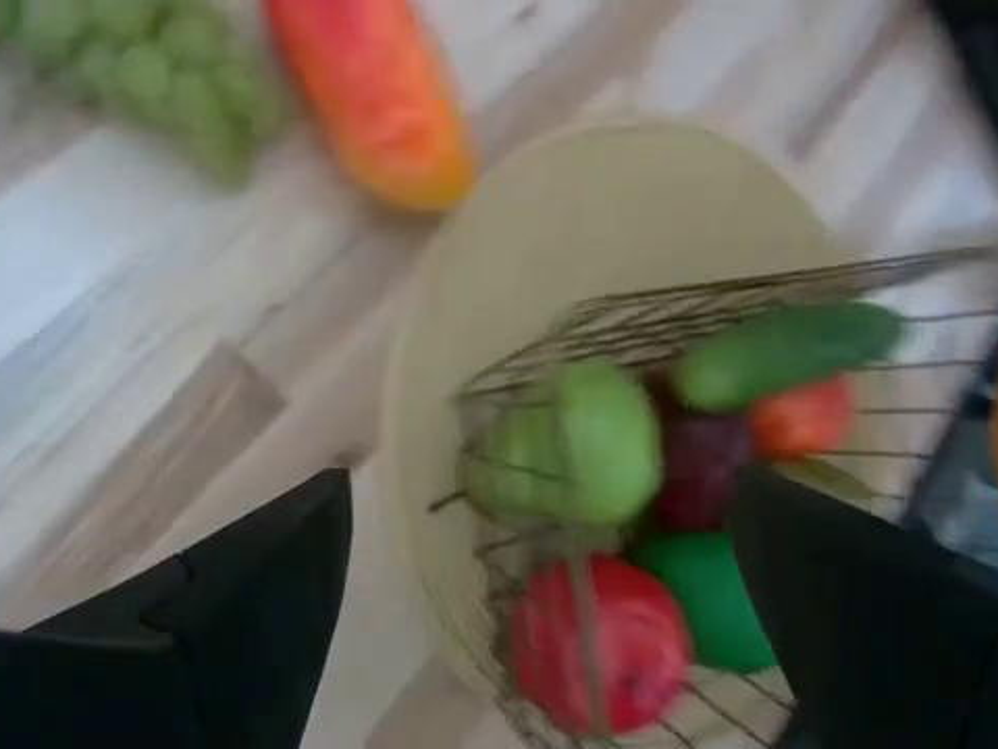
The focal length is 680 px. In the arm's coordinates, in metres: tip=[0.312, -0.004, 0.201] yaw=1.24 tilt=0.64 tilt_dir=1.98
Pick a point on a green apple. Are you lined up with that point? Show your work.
Green apple: at (562, 465)
Spot straight below the gripper: (274, 454)
Gap right in the picture ≈ 0.109 m
Gap up in the picture ≈ -0.005 m
Picture right, in the arm's axes = (cos(yaw), sin(yaw)) = (cos(1.24), sin(1.24)) = (0.325, 0.946)
Picture up, in the arm's axes = (-sin(yaw), cos(yaw)) = (-0.946, 0.325)
Move = gap right × picture right + gap up × picture up = 0.109 × (0.325, 0.946) + (-0.005) × (-0.946, 0.325) = (0.040, 0.101) m
New position = tip + move = (0.312, -0.004) + (0.040, 0.101) = (0.352, 0.097) m
Distance to move = √(0.040² + 0.101²) = 0.109 m
Lined up (within 0.02 m)? 0.109 ≥ 0.02, so no
